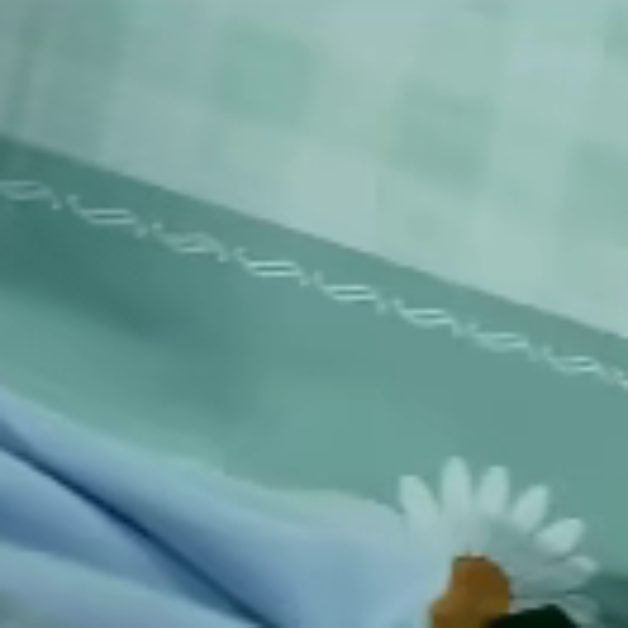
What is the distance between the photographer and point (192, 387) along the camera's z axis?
47.5cm

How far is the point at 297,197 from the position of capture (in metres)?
0.491

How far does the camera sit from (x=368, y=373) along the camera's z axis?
1.607 ft

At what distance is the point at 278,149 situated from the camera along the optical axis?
1.613 ft

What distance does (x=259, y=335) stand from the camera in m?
0.483

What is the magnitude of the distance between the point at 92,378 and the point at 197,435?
5.1cm

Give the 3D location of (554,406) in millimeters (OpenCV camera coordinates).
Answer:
(111, 43, 503)

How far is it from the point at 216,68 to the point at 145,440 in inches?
6.45

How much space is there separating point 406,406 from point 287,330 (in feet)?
0.210

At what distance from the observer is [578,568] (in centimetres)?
49.9

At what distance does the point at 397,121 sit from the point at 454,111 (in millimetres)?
27

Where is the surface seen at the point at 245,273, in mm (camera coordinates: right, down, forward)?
(-30, -17, 484)

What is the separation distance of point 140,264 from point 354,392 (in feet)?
0.358

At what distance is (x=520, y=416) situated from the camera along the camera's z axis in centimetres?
50.0

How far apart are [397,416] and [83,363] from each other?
140 millimetres

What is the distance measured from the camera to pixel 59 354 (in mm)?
466

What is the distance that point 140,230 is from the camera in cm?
47.7

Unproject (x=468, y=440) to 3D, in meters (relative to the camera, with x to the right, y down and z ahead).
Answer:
(0.071, 0.057, 0.495)
